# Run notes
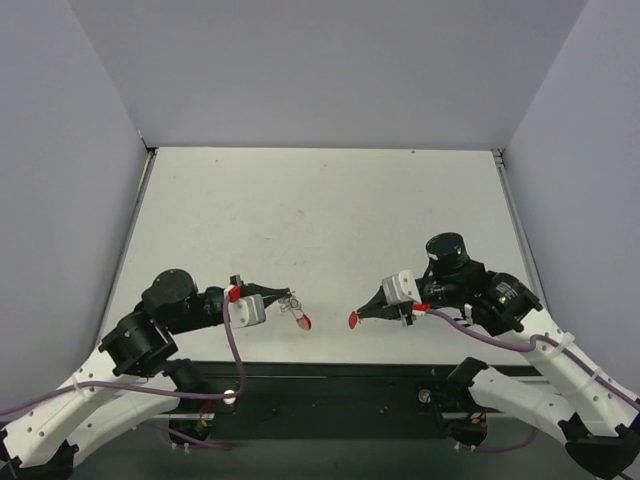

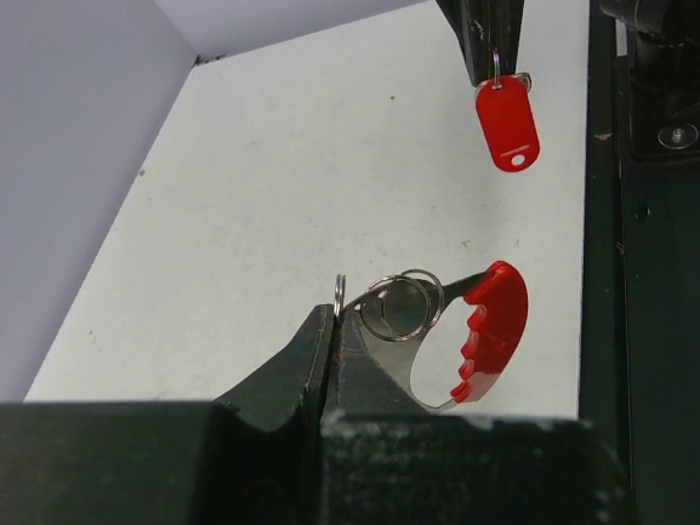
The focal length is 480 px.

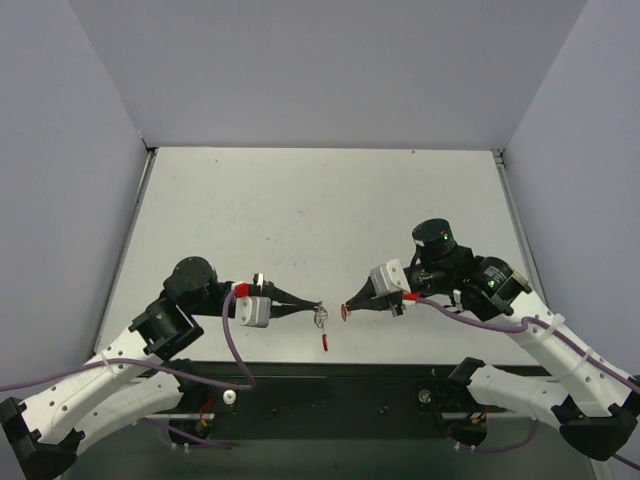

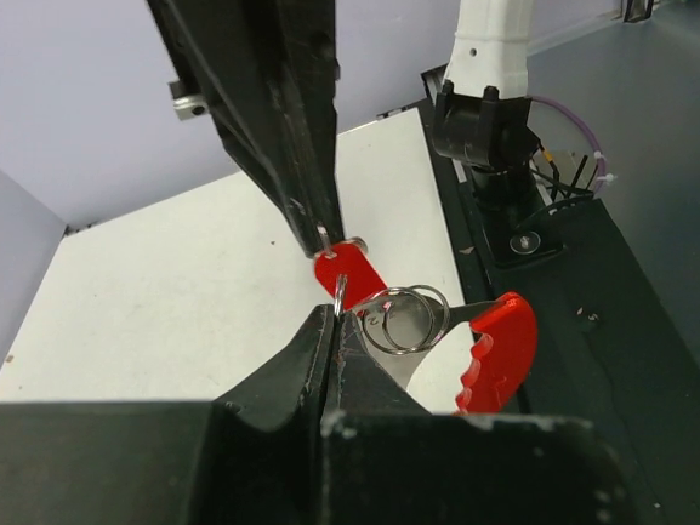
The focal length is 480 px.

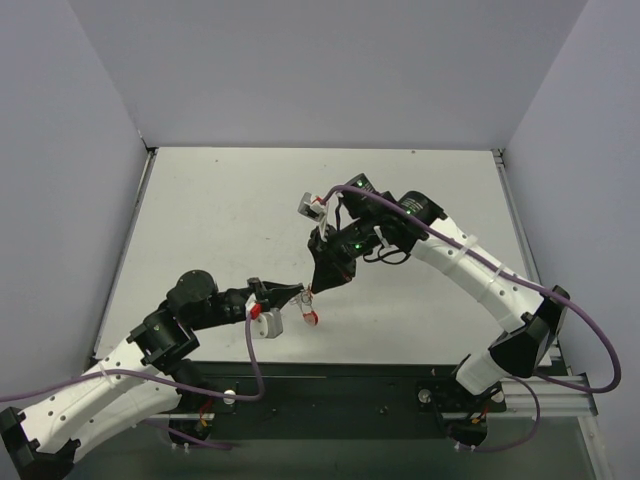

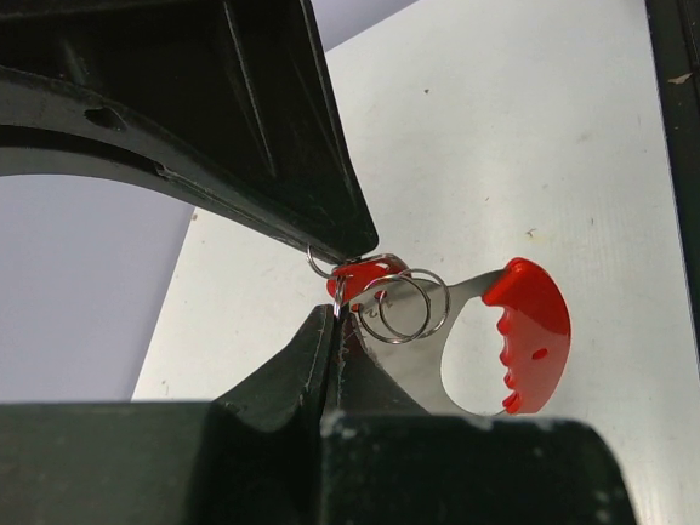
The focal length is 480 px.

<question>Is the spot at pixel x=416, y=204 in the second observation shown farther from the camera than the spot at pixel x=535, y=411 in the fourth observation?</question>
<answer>yes</answer>
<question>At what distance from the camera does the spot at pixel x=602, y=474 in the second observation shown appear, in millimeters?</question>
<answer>roughly 31 mm</answer>
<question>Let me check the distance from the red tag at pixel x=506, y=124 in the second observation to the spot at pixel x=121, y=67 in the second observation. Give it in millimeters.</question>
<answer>roughly 821 mm</answer>
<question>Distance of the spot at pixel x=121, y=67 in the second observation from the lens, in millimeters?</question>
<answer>roughly 828 mm</answer>
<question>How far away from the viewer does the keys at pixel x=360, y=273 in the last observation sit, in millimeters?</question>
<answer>roughly 154 mm</answer>
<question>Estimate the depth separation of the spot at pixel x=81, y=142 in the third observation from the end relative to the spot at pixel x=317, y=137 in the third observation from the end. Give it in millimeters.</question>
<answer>roughly 625 mm</answer>
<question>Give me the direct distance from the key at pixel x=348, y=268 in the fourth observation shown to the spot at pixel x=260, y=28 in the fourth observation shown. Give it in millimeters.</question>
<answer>roughly 96 mm</answer>
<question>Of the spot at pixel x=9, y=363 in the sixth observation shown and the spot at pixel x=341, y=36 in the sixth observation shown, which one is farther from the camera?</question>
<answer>the spot at pixel x=341, y=36 in the sixth observation shown</answer>
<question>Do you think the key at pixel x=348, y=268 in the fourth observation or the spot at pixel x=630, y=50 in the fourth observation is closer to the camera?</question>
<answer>the key at pixel x=348, y=268 in the fourth observation</answer>
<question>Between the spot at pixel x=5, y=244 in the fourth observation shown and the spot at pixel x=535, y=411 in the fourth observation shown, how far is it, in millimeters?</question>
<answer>roughly 875 mm</answer>
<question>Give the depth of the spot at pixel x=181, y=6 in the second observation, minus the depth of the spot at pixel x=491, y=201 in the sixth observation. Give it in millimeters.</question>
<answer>434 mm</answer>
